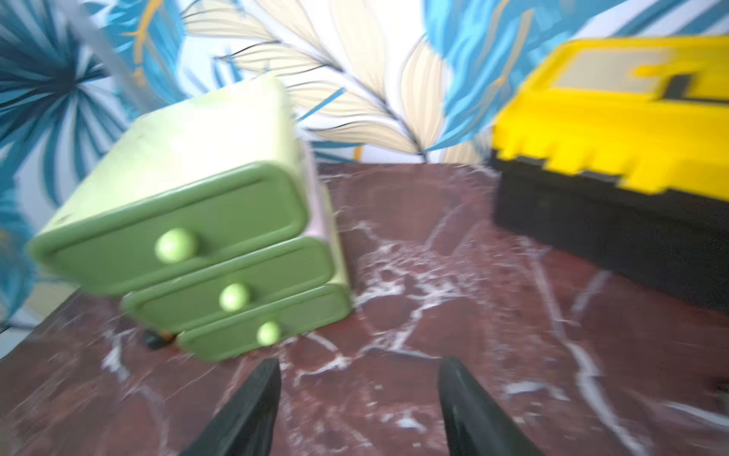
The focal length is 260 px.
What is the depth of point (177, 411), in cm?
30.5
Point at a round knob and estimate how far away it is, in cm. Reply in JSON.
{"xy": [175, 247], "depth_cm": 17.9}
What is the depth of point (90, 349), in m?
0.40
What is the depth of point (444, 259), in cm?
35.9
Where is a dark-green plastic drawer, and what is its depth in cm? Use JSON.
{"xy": [241, 209], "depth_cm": 18.9}
